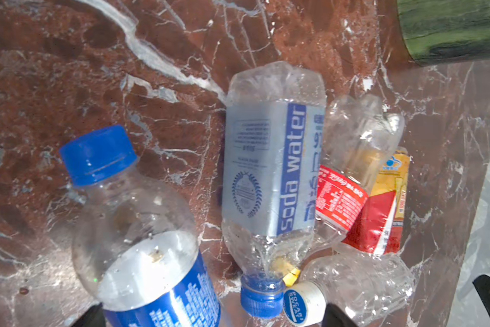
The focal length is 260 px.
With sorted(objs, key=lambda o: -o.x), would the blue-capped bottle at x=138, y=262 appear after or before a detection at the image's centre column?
after
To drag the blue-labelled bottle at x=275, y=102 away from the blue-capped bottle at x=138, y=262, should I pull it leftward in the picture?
no
